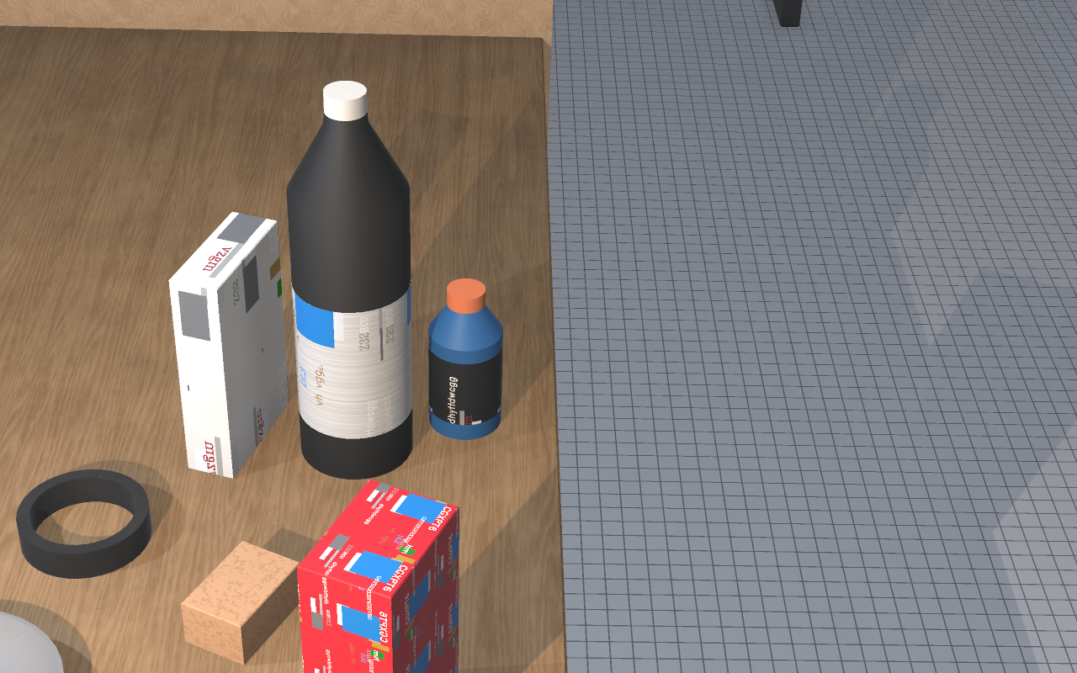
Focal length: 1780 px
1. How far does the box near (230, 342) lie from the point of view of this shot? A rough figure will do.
131 cm
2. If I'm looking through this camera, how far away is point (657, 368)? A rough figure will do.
257 cm
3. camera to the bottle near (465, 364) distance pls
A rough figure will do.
137 cm
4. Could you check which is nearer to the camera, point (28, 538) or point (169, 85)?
point (28, 538)
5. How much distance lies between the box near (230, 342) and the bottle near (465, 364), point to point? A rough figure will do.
18 cm
